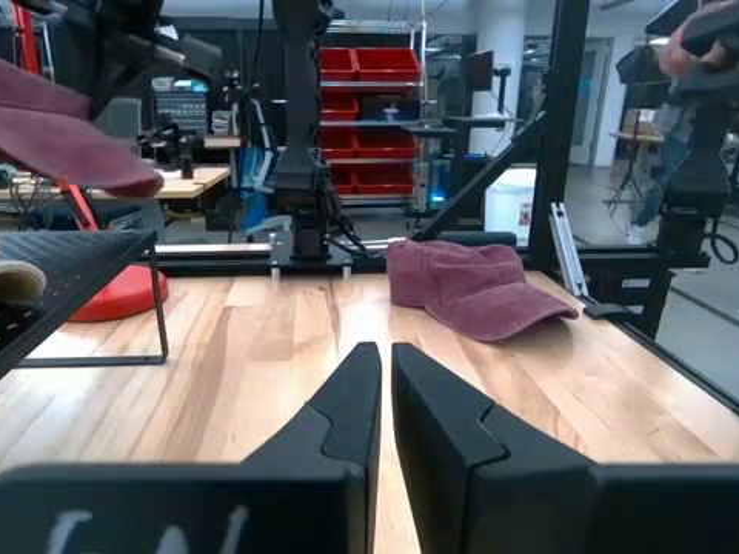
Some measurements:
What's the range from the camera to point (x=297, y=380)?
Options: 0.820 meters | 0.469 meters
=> 0.469 meters
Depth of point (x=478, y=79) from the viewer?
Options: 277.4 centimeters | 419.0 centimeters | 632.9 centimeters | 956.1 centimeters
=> 419.0 centimeters
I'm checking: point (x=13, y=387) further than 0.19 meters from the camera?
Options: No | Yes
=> Yes
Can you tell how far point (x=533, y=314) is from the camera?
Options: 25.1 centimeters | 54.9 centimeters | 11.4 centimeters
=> 54.9 centimeters
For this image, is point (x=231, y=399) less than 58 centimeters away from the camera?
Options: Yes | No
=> Yes
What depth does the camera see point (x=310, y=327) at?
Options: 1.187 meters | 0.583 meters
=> 0.583 meters
